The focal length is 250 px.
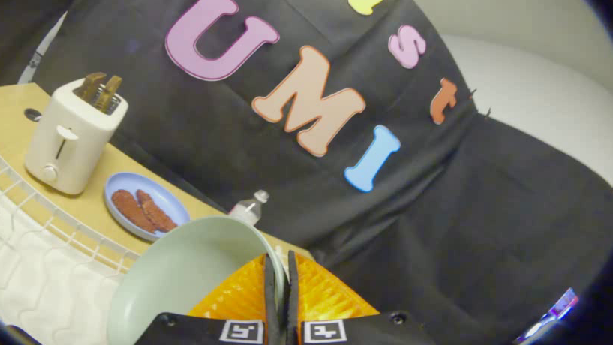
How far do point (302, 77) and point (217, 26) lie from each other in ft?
1.098

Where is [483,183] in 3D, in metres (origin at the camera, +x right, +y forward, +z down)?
(0.944, 1.059, 0.084)

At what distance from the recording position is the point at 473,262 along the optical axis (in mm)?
870

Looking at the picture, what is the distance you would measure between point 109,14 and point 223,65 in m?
0.449

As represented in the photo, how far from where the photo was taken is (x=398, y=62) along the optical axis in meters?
0.890

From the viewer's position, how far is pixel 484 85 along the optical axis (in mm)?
1411

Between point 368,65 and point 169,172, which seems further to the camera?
point 368,65

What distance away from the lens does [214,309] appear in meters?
0.080

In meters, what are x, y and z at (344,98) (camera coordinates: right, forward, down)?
(0.139, 0.842, -0.302)

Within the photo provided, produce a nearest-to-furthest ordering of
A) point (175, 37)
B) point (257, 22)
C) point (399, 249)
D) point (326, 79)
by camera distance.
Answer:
point (175, 37)
point (257, 22)
point (326, 79)
point (399, 249)

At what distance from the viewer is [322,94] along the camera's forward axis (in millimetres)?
801

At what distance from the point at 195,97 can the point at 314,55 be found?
418mm

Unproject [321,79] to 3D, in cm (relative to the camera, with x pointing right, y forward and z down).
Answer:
(5.6, 77.8, -35.8)

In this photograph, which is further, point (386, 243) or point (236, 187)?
point (386, 243)

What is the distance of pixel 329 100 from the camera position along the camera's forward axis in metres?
0.818

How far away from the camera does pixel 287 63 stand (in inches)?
28.01

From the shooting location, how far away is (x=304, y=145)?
842 millimetres

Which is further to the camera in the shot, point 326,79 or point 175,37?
point 326,79

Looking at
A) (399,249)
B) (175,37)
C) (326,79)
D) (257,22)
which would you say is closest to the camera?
(175,37)

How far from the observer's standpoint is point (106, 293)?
19.8 cm

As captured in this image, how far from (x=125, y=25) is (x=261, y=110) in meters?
0.552

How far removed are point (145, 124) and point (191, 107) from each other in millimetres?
157

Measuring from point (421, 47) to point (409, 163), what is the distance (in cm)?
64.6
